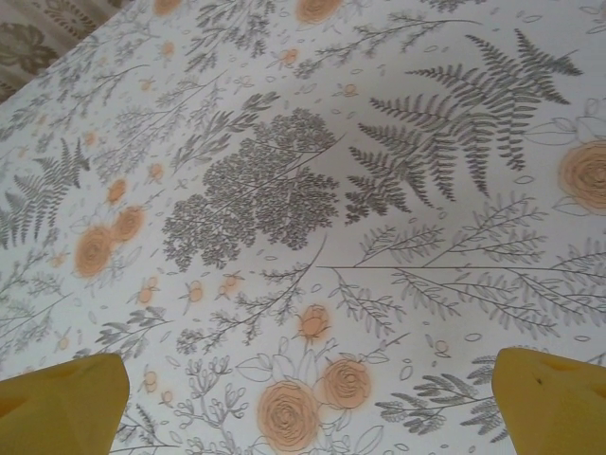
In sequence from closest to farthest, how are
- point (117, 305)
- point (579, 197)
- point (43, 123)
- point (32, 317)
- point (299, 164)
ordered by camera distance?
1. point (579, 197)
2. point (299, 164)
3. point (117, 305)
4. point (32, 317)
5. point (43, 123)

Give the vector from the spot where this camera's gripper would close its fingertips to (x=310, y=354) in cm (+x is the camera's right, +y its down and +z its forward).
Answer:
(0.1, 4.0, 12.7)

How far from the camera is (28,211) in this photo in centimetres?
37.0

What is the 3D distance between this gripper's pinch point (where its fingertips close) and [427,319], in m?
0.126

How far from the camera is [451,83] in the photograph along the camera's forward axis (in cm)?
23.4

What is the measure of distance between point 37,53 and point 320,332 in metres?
0.485

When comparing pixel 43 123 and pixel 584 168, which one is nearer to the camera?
pixel 584 168

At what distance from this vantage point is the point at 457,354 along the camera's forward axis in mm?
190

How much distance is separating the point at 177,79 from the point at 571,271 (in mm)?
334

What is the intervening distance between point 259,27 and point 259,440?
313 millimetres

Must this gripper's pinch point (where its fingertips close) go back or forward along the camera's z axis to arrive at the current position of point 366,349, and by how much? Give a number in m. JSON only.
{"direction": "forward", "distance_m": 0.115}

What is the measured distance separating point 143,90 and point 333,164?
222mm

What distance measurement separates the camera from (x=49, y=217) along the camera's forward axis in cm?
35.4

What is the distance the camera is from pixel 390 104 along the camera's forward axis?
24.6cm

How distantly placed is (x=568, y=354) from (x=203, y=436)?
21.0cm

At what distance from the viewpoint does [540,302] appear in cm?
18.3

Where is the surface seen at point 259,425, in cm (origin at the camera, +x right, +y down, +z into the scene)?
(-2.7, 11.8, 22.0)

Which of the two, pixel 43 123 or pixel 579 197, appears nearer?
pixel 579 197

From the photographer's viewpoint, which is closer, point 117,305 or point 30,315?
point 117,305

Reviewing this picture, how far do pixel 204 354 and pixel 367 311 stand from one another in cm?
11.5

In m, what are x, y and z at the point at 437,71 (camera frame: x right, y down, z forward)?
(0.086, -0.101, 0.240)

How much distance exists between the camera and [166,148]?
12.51 inches

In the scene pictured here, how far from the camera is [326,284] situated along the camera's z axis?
22.8 cm

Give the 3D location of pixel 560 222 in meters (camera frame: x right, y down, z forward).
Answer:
(0.132, -0.003, 0.189)

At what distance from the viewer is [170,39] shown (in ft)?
1.179

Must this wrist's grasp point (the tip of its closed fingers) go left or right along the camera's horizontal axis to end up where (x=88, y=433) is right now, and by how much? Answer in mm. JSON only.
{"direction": "left", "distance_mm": 48}

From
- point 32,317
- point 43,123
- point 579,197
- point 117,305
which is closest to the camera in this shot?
point 579,197
